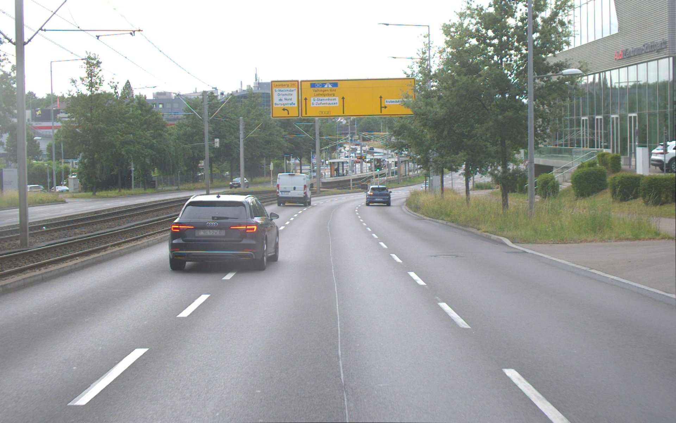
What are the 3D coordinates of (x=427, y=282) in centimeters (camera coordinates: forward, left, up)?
(1946, -148, -121)

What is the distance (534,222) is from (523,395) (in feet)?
91.0

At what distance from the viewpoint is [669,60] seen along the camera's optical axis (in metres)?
76.4

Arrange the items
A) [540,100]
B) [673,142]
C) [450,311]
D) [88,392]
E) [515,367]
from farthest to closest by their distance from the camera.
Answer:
[673,142] → [540,100] → [450,311] → [515,367] → [88,392]

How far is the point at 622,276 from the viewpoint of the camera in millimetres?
20563

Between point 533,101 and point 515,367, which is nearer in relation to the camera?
point 515,367

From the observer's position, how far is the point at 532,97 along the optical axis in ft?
137

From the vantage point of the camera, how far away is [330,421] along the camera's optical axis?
318 inches

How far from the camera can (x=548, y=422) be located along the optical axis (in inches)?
317

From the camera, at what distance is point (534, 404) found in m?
8.66

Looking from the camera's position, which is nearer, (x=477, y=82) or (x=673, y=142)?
(x=477, y=82)

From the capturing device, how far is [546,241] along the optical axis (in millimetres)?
31816

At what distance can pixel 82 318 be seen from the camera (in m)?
14.1

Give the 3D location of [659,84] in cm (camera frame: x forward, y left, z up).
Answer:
(7902, -2124, 800)

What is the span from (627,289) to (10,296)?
29.8 feet

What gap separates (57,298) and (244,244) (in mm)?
4947

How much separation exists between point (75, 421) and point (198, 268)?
14.9 m

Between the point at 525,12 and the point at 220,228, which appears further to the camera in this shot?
the point at 525,12

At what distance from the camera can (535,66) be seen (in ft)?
137

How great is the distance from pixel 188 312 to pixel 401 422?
7250 mm

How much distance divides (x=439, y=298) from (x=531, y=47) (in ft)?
92.0

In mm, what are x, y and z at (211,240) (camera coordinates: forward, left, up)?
(21013, 2160, -569)

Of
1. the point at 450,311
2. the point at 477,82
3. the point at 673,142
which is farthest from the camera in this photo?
the point at 673,142
